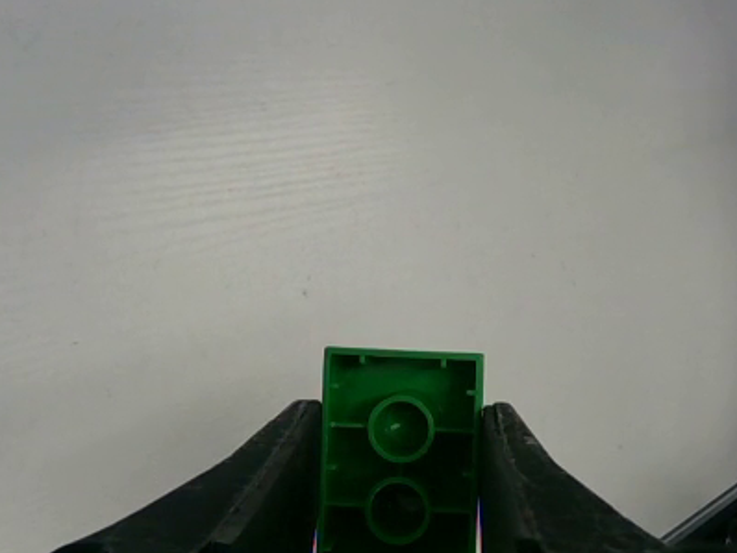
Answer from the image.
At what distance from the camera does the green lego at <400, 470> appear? 0.135 m
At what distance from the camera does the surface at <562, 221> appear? 0.451 m
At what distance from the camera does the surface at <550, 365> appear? 0.451 m
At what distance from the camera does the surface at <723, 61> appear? 0.540 m
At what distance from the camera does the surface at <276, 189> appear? 0.344 m
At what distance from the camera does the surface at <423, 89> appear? 0.388 m
